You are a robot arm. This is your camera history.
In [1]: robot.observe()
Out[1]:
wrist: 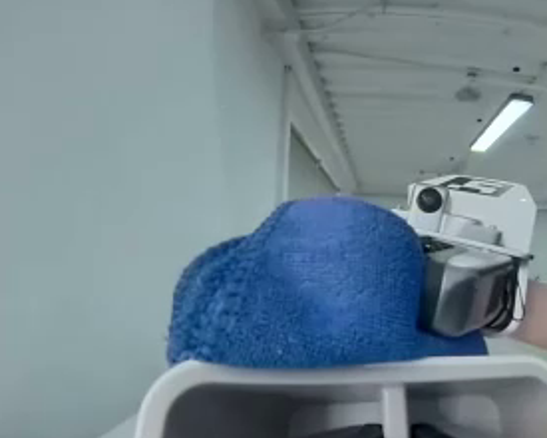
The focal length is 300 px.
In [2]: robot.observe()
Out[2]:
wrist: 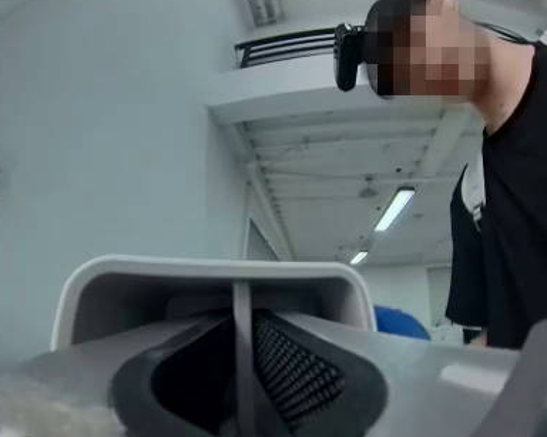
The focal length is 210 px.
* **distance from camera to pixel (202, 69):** 124 centimeters
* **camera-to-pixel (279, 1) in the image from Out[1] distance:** 152 centimeters
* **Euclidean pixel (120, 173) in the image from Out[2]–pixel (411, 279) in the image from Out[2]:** 583 centimeters
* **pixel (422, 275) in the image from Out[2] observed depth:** 474 centimeters
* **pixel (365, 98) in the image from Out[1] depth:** 271 centimeters
